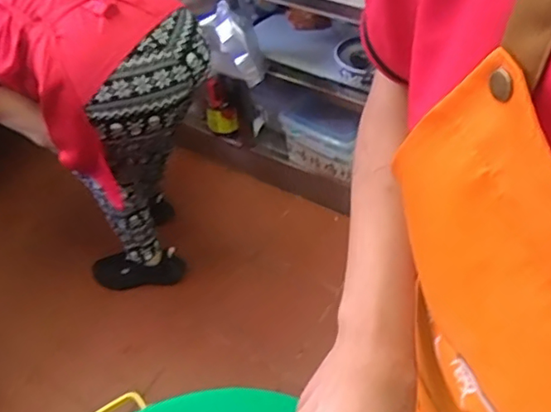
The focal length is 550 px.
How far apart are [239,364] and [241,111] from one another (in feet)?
2.538

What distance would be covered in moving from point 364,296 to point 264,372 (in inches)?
43.87

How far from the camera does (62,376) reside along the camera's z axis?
4.776 feet

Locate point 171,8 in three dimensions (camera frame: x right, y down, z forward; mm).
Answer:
(-206, -395, 1099)

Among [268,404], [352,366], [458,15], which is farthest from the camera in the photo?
[268,404]

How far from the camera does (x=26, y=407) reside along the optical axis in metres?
1.414

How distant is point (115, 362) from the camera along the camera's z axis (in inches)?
58.32

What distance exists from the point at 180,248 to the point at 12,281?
1.521 feet

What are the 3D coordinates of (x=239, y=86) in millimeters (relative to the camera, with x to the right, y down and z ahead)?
(-113, -378, 1729)

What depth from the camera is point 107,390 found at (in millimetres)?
1451

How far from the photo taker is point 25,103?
46.52 inches

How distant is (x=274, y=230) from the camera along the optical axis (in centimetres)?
176.3

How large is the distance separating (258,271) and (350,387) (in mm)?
1303

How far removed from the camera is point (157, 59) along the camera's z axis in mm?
1034

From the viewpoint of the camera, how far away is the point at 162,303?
5.273 ft

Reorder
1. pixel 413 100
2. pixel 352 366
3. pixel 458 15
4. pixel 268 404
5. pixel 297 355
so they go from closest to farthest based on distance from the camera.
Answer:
pixel 458 15, pixel 413 100, pixel 352 366, pixel 268 404, pixel 297 355

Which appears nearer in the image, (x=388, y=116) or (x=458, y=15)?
(x=458, y=15)

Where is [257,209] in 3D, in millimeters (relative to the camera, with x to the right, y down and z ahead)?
(-56, 10, 1807)

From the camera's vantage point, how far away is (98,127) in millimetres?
1063

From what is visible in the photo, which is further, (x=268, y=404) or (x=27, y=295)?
(x=27, y=295)

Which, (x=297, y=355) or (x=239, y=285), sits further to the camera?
(x=239, y=285)

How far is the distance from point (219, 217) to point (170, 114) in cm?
71.0

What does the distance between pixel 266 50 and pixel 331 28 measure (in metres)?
0.209
